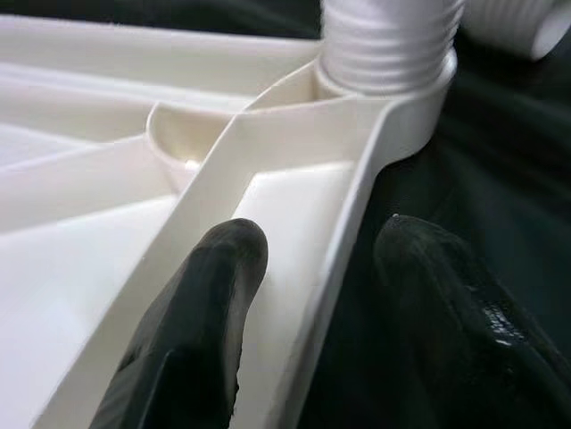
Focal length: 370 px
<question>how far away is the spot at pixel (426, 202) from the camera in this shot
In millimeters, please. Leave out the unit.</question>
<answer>158</answer>
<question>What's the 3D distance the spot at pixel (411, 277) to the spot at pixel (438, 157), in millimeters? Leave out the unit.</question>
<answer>115</answer>
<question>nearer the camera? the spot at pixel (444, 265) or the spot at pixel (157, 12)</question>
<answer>spot at pixel (444, 265)</answer>
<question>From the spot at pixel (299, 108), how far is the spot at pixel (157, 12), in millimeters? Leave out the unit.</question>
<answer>195</answer>
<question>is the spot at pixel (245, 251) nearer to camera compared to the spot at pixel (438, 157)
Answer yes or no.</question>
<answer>Yes.</answer>
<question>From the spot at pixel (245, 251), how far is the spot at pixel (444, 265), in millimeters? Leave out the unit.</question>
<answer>42</answer>
